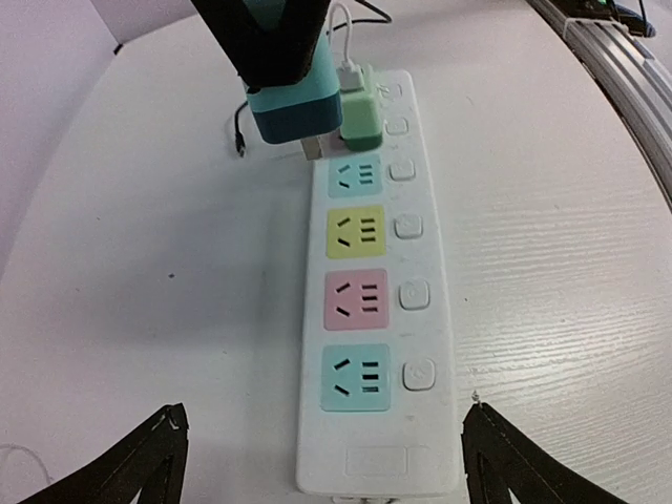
The gripper is, relative to the light blue socket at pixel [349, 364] in this image, on the left.
Looking at the green plug, you'd find the gripper off to the left in this shot.
Looking at the image, the green plug is positioned relative to the light blue socket in this vertical direction: up.
